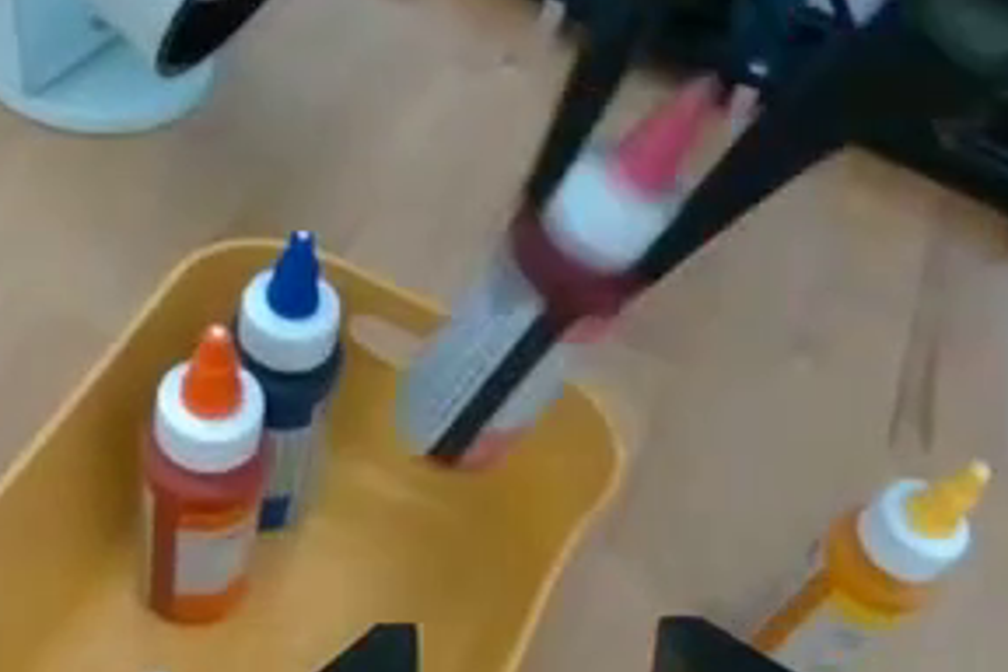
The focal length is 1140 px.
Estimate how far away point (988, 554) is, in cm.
44.8
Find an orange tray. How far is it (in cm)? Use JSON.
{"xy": [1, 659], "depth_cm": 31.6}
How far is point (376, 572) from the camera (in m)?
0.380
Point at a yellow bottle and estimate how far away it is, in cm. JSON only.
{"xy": [897, 540], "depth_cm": 32.0}
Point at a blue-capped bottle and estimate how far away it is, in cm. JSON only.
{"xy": [292, 306], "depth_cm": 30.7}
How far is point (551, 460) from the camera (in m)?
0.364
